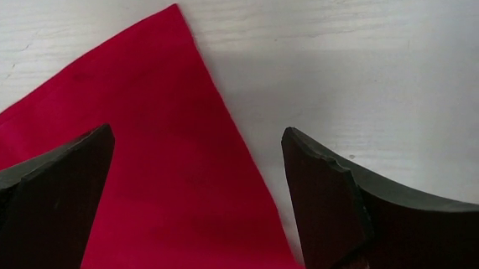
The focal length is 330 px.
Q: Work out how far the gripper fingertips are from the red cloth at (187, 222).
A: ~6.7 centimeters
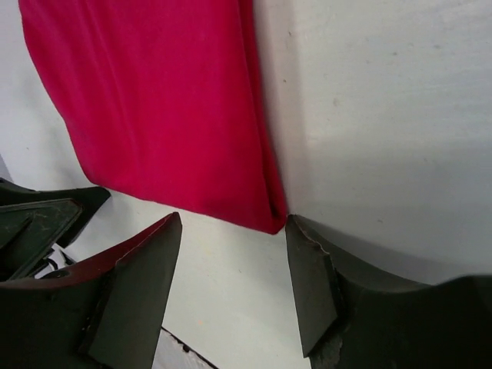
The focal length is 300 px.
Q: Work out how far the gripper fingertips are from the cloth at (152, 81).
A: ~9.3 centimeters
